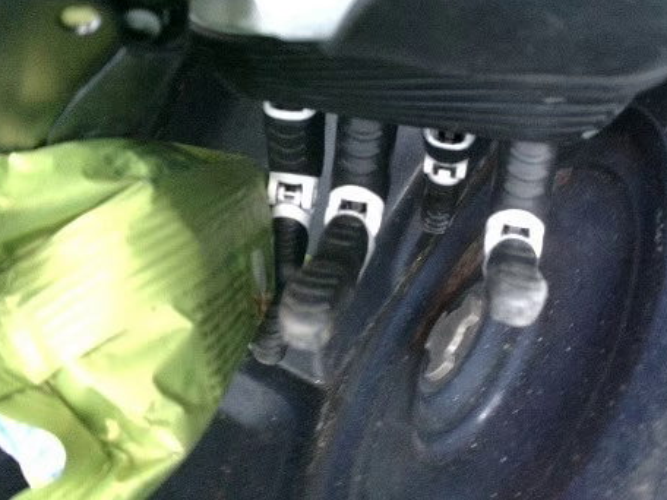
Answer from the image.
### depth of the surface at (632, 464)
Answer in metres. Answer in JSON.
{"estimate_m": 0.091}

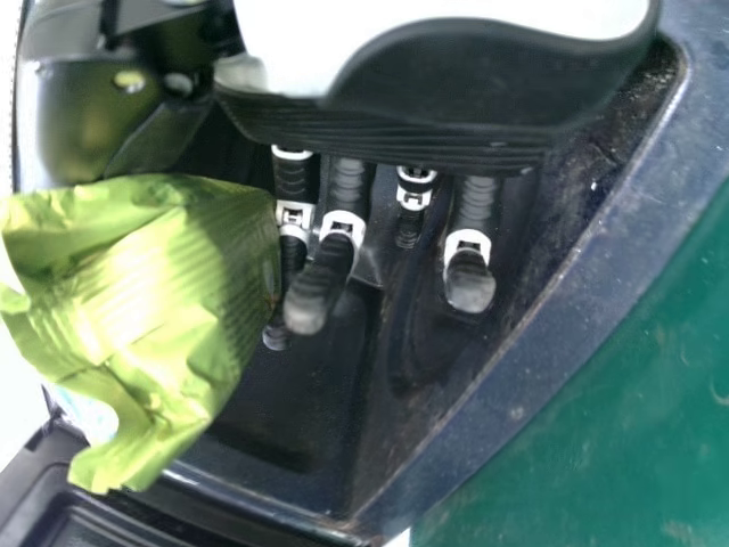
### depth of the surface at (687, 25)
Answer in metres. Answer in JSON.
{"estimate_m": 0.097}

